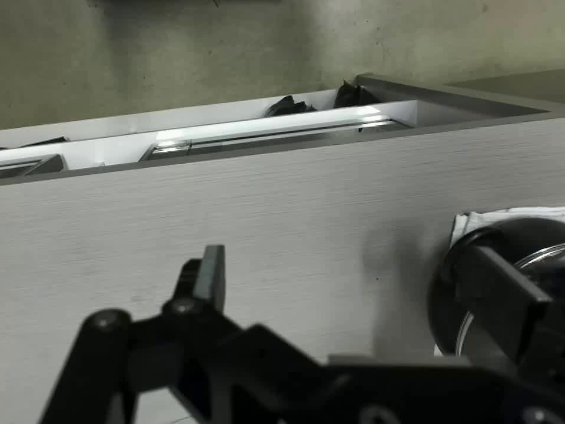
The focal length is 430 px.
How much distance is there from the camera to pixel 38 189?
52.0 centimetres

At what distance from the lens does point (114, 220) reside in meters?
0.546

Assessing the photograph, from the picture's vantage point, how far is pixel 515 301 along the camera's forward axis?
0.432ft

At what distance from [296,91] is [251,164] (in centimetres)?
101.0

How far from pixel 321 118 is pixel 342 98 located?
1.530 ft

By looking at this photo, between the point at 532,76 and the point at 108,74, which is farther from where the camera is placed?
the point at 532,76

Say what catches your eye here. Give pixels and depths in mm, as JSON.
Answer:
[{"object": "gray countertop", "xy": [236, 206], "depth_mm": 560}]

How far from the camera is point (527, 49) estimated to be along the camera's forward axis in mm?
1538

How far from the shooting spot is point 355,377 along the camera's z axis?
92mm

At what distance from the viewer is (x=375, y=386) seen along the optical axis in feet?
0.298

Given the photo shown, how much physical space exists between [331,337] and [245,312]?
13.4 cm

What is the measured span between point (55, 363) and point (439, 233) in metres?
0.572

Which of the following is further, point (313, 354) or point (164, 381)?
point (313, 354)

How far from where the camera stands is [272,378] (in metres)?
0.084

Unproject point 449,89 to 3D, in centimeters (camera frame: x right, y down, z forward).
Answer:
(34.5, -25.3, 91.3)

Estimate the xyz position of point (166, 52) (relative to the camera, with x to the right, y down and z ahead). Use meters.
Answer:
(-0.377, -0.518, 1.390)

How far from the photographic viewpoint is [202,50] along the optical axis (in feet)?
4.598

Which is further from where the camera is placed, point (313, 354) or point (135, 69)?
point (135, 69)
